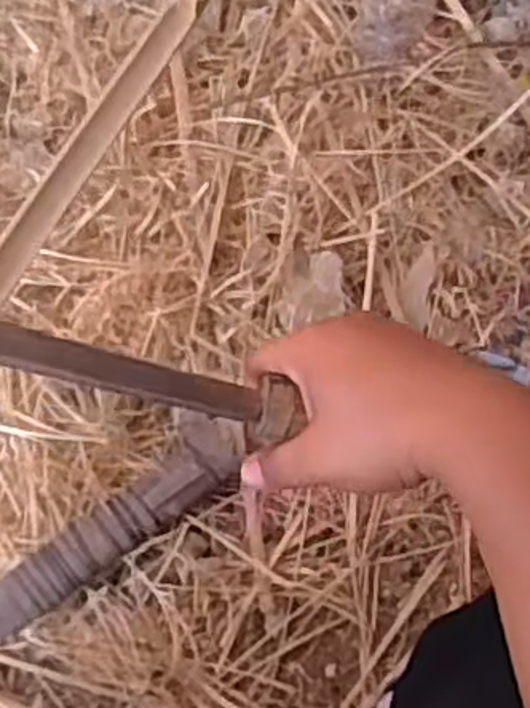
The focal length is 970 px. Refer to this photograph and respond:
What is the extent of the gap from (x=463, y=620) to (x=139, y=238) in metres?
0.55

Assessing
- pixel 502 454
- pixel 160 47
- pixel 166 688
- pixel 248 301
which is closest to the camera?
pixel 502 454

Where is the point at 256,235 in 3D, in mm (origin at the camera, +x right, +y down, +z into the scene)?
(-7, -110, 914)

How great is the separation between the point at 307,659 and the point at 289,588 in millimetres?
59

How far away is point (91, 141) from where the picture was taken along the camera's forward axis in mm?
500

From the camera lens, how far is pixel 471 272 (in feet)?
2.95

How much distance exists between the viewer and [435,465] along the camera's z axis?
39.6 cm

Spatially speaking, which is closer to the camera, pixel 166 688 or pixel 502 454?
pixel 502 454

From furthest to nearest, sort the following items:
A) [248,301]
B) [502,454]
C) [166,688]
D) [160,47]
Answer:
[248,301]
[166,688]
[160,47]
[502,454]

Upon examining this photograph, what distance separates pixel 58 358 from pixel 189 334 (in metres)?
0.42

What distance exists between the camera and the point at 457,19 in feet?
3.30

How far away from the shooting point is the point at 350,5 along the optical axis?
1018 mm

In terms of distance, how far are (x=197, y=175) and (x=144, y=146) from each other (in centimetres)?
5.8

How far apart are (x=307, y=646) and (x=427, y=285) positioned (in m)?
0.34

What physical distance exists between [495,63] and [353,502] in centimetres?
47.2

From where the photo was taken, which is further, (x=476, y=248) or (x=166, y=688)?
(x=476, y=248)

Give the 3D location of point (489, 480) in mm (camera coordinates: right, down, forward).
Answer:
(89, 50, 377)

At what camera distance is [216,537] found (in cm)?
82.7

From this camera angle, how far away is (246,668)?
79.9 cm

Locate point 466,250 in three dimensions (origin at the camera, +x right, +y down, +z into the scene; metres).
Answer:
(0.190, -0.097, 0.897)

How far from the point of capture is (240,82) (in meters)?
0.99

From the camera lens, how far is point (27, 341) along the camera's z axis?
43.9 cm

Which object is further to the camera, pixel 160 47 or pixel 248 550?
pixel 248 550
